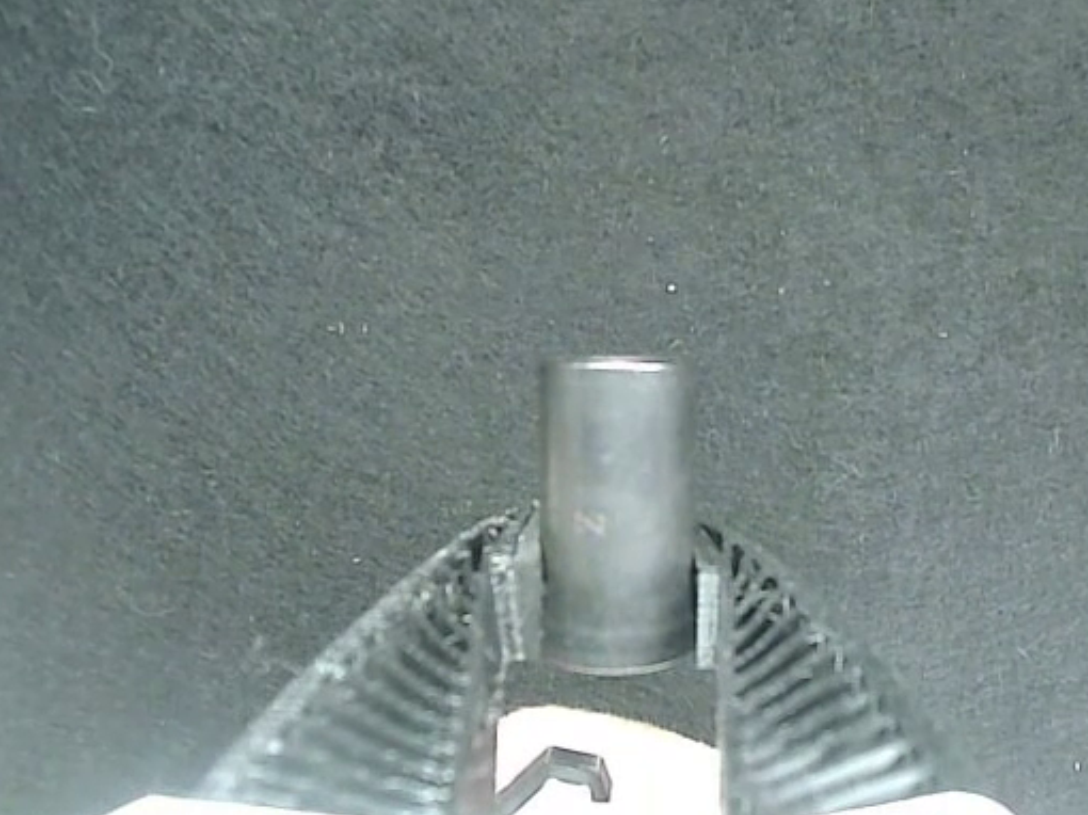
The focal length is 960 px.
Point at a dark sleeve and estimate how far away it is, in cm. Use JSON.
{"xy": [611, 500], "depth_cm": 11.1}
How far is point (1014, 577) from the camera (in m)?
0.210
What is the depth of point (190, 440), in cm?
20.6
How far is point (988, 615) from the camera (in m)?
0.213
